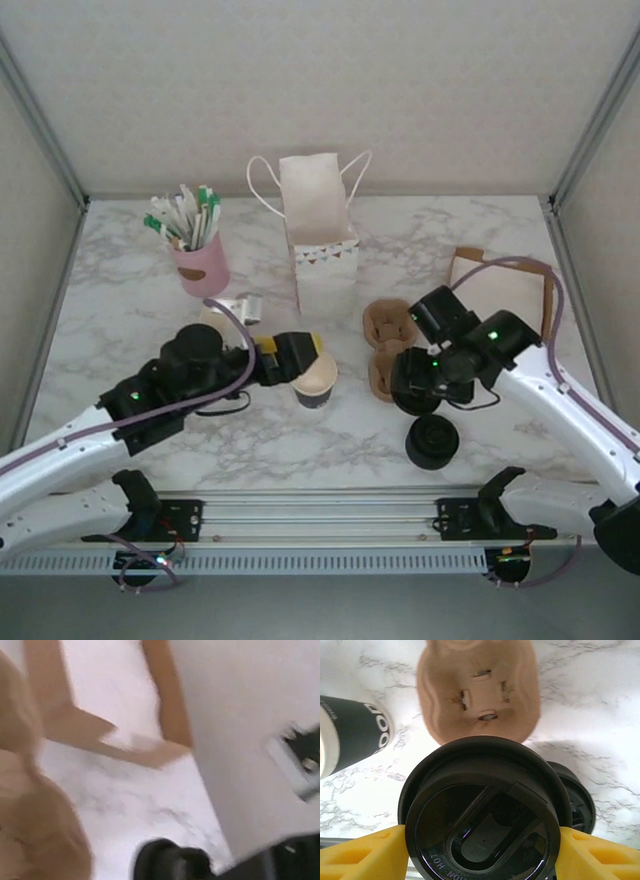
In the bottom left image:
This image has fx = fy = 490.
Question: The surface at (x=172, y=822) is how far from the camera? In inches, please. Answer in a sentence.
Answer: The distance from the camera to the surface at (x=172, y=822) is 24.0 in.

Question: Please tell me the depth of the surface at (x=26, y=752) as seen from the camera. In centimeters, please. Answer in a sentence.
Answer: The estimated depth of the surface at (x=26, y=752) from the camera is 37.4 cm.

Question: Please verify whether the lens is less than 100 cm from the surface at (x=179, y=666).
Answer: yes

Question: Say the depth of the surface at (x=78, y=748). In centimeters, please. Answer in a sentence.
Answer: From the viewpoint of this photo, the surface at (x=78, y=748) is 51.4 cm away.

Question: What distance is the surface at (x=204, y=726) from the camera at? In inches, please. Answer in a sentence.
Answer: The camera sees the surface at (x=204, y=726) at a depth of 31.0 in.

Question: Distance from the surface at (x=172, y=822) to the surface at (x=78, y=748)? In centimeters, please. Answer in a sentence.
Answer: The surface at (x=172, y=822) lies at a distance from the surface at (x=78, y=748) of about 16.6 cm.

